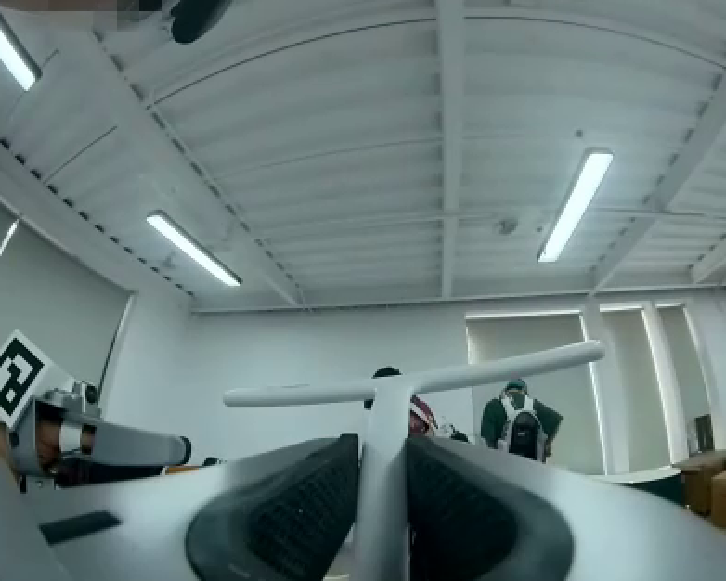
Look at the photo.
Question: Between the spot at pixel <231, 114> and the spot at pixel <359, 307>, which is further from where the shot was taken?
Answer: The spot at pixel <359, 307>

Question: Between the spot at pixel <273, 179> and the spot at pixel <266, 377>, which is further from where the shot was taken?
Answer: The spot at pixel <266, 377>

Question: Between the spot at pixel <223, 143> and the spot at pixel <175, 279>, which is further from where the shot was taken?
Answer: The spot at pixel <175, 279>

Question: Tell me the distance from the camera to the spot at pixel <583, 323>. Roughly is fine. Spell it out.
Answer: Ten feet

